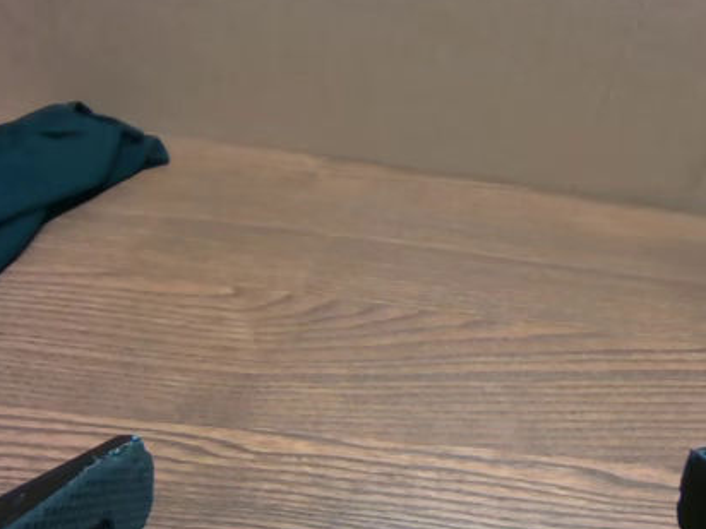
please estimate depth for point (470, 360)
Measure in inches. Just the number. 14.1
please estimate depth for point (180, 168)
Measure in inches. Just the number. 21.5
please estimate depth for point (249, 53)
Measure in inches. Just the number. 22.2
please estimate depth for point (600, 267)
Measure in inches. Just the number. 18.9
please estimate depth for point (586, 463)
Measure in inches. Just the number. 11.6
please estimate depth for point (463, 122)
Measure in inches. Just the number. 23.0
